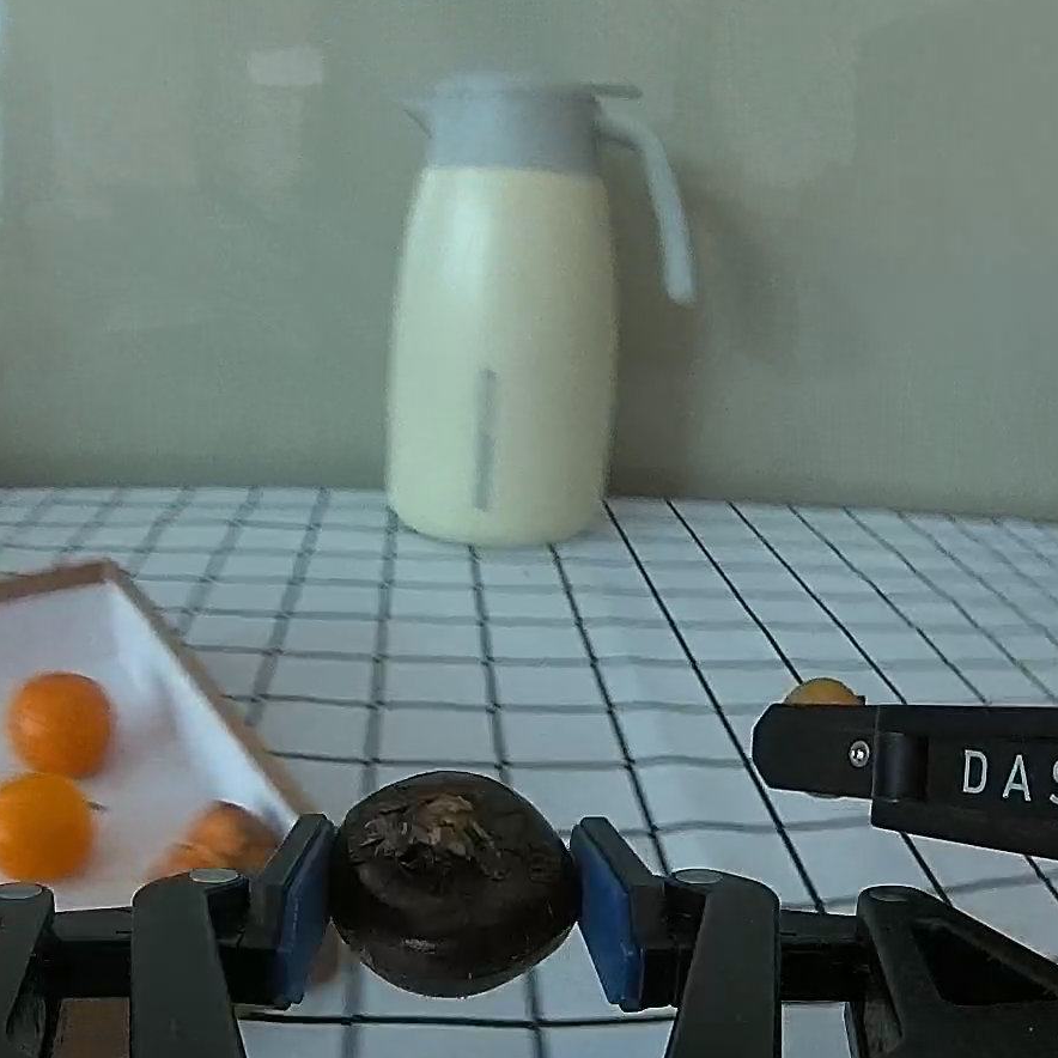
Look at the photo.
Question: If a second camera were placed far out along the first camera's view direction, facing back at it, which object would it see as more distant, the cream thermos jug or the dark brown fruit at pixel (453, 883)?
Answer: the dark brown fruit

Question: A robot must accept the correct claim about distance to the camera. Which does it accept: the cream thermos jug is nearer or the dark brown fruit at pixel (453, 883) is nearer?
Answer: the dark brown fruit is nearer

